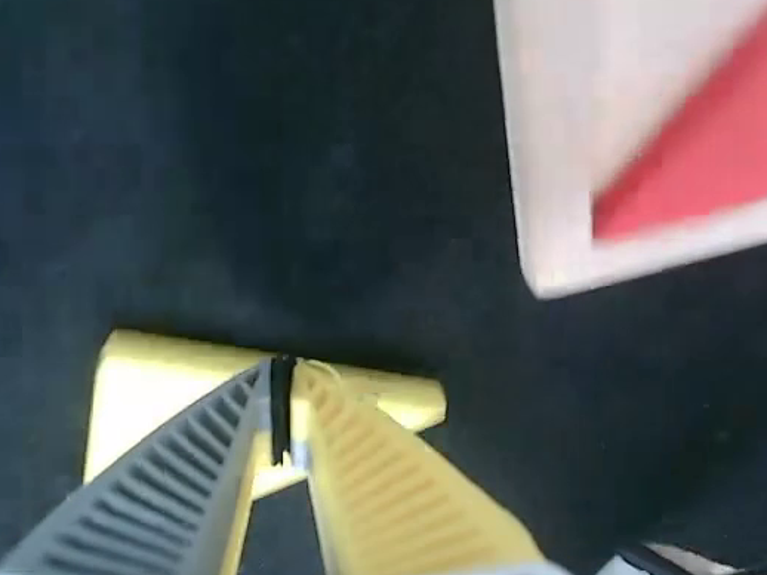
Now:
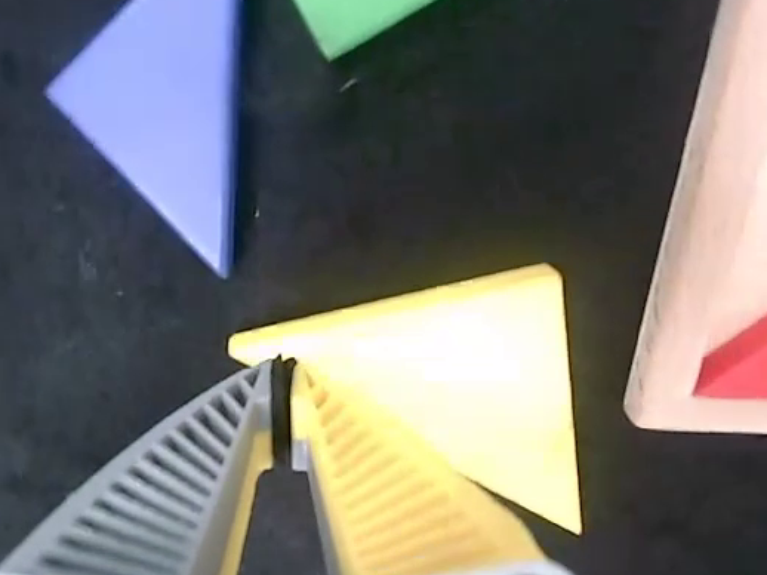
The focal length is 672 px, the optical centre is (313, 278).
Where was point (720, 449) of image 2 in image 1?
[649, 286]
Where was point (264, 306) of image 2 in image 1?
[48, 296]
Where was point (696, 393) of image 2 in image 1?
[595, 241]
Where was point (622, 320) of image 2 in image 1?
[486, 184]
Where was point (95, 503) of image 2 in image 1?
on the gripper
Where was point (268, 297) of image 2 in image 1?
[47, 286]
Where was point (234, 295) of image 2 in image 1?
[6, 296]
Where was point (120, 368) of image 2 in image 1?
out of view
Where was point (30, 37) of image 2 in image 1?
out of view
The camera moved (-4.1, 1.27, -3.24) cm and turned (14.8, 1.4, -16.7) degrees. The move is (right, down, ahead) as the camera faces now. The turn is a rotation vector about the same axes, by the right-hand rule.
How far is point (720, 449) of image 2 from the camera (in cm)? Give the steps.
In image 1: (649, 286)
Lens distortion: small
With the camera's turn undone = (649, 286) rotated by (-14.8, -1.4, 16.7) degrees = (604, 561)
Shift in x = 604 - 720 = -116 px
Pixels from centre = 604 - 313 = 291 px
Depth = (focal length · move right - pixels from centre · move ahead) / shift = (672 · (-4.1) - 291 · (-3.24)) / (-116) = (-2755.2 - (-942.84)) / (-116) = -1812.36 / (-116) = 15.6 cm
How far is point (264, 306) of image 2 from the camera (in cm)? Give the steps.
In image 1: (48, 296)
Lens distortion: small
With the camera's turn undone = (48, 296) rotated by (-14.8, -1.4, 16.7) degrees = (2, 389)
Shift in x = 2 - 264 = -262 px
Pixels from centre = 2 - 313 = -311 px
Depth = (focal length · move right - pixels from centre · move ahead) / shift = (672 · (-4.1) - (-311) · (-3.24)) / (-262) = (-2755.2 - 1007.64) / (-262) = -3762.84 / (-262) = 14.4 cm
